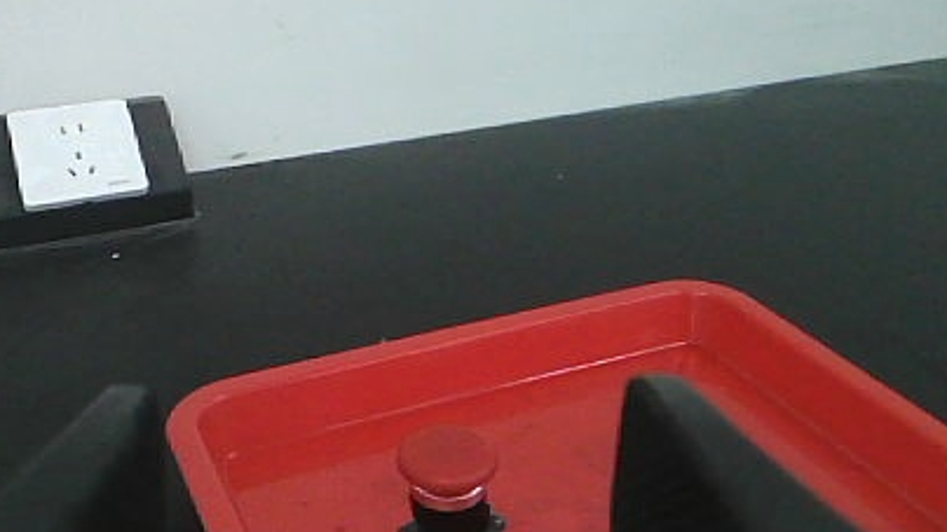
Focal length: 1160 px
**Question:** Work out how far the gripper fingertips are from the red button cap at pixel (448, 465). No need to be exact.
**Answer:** I estimate 0.33 m.

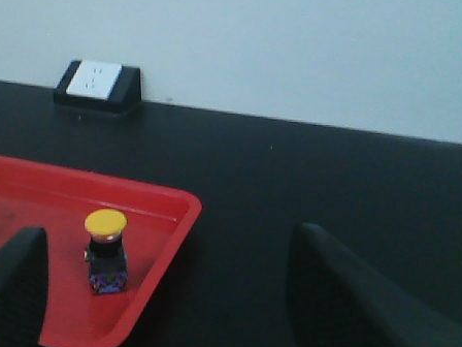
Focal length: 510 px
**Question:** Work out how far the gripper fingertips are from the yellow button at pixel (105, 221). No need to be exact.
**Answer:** I estimate 0.36 m.

